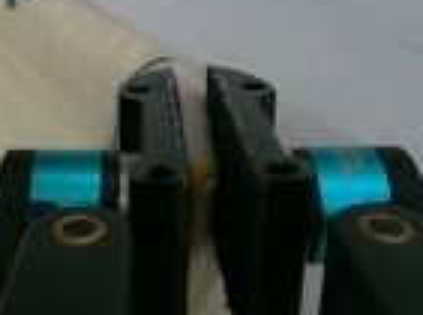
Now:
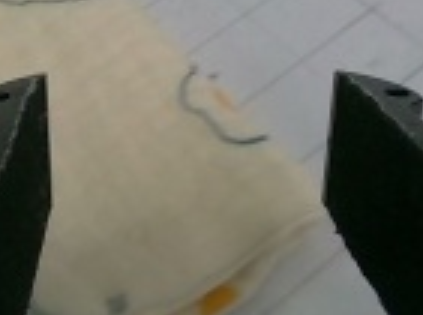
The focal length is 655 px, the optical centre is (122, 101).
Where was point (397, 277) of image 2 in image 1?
on the gripper
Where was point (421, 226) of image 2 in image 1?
on the gripper
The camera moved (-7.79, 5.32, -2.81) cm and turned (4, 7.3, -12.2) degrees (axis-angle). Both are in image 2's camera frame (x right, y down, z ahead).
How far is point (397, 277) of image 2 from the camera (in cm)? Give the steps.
Same point in image 1: it moves with the camera, so can't triangulate
Depth by eye ~ 7.7 cm
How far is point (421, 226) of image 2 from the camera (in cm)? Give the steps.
Same point in image 1: it moves with the camera, so can't triangulate
Depth by eye ~ 7.2 cm
